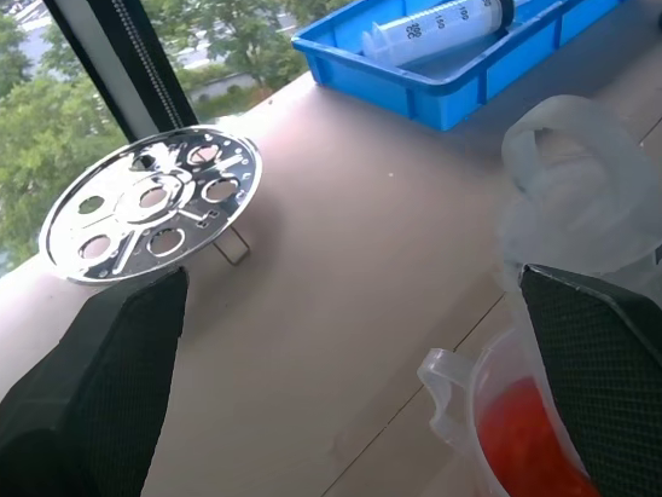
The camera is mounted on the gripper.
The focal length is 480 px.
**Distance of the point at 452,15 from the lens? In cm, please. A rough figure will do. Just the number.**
49

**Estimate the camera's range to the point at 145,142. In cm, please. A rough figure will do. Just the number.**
44

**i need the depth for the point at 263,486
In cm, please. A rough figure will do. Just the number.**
25

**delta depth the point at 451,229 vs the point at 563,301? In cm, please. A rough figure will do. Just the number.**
26

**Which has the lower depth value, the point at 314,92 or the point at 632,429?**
point at 632,429

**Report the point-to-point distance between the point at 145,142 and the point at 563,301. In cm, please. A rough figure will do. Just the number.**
43

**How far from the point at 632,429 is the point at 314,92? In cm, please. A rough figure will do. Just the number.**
51

